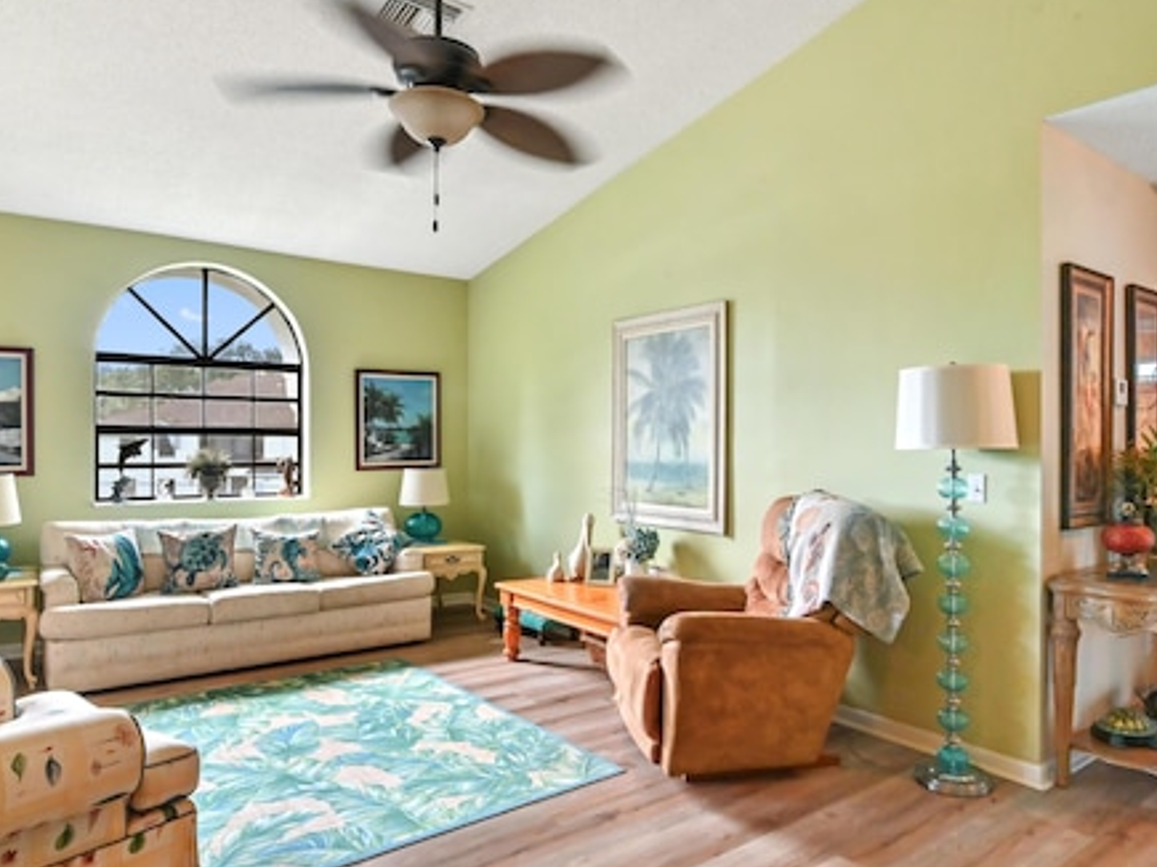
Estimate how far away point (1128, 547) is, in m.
3.195
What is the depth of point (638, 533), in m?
4.758
